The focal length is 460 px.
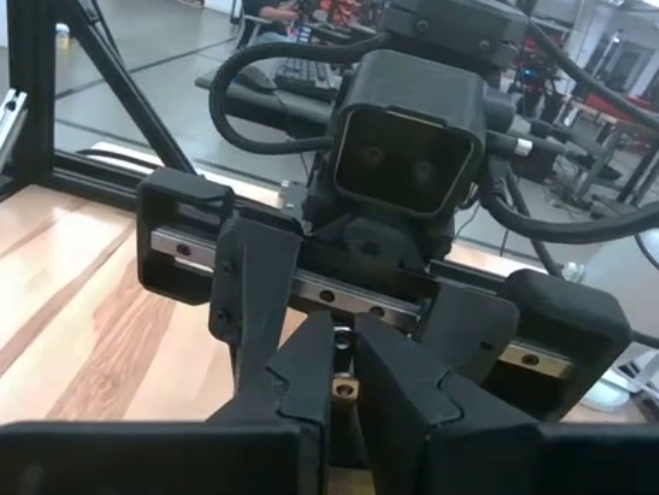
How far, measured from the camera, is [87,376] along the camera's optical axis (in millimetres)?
328

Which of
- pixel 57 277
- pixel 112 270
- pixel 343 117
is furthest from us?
pixel 112 270

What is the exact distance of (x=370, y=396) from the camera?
87 millimetres

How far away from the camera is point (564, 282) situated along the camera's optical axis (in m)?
0.178

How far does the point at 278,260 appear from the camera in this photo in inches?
6.15

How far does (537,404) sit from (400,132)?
12.1 centimetres

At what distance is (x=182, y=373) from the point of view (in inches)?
14.16

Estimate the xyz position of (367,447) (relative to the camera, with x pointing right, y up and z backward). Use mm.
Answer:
(7, -39, -89)

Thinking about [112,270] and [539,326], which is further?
[112,270]

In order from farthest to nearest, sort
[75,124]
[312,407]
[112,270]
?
[75,124] > [112,270] > [312,407]

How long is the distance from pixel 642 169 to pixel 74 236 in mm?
4869

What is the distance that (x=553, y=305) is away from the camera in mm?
166

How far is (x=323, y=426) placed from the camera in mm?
60

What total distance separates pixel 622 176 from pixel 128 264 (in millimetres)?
4878

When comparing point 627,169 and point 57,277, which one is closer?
point 57,277

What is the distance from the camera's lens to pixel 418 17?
0.645 ft

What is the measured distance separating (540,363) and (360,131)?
10.8cm

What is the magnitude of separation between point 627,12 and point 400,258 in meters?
4.890

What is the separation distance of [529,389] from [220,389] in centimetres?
24.6

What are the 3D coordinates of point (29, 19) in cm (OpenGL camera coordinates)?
(-30.1, 22.9, -43.9)

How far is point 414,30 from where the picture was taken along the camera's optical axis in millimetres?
199

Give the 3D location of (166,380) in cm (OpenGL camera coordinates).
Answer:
(-12.7, -10.4, -34.9)

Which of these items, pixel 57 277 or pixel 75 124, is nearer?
pixel 57 277
